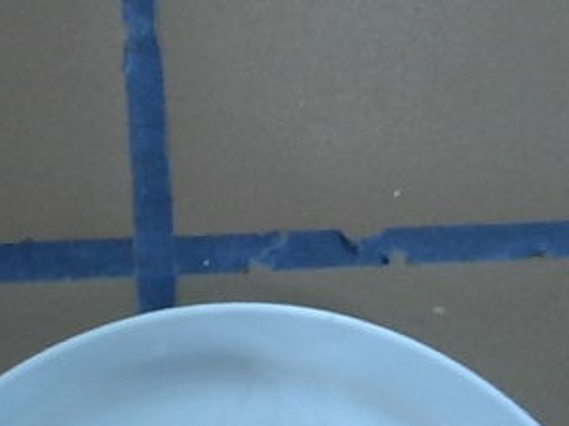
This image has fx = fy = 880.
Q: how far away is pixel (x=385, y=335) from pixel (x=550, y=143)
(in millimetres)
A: 76
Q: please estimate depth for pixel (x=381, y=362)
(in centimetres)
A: 20.6
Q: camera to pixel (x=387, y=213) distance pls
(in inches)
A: 9.1
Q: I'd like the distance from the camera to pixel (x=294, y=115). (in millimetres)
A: 232
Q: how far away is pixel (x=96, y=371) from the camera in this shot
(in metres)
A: 0.195
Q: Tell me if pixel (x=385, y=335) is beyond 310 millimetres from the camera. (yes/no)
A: no
